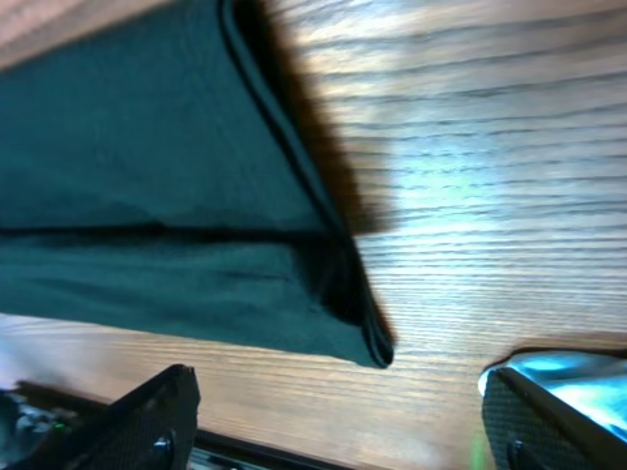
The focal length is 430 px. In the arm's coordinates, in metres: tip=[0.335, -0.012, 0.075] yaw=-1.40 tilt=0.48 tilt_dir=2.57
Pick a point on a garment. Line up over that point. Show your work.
Garment: pixel (129, 208)
Where the gripper would land: (419, 176)
Error right in the picture: about -0.144 m
Error up in the picture: about -0.053 m
Picture right, in the arm's axes = (cos(yaw), sin(yaw)) = (cos(-1.40), sin(-1.40)) = (0.170, -0.985)
Picture up, in the arm's axes = (-sin(yaw), cos(yaw)) = (0.985, 0.170)
Move = error right * picture right + error up * picture up = -0.144 * (0.170, -0.985) + (-0.053) * (0.985, 0.170) = (-0.077, 0.133) m
Target = tip + move = (0.335, -0.012) + (-0.077, 0.133) = (0.258, 0.121) m
Distance to move = sqrt((-0.077)^2 + 0.133^2) = 0.154 m
Already lined up (within 0.02 m)? 0.154 >= 0.02, so no
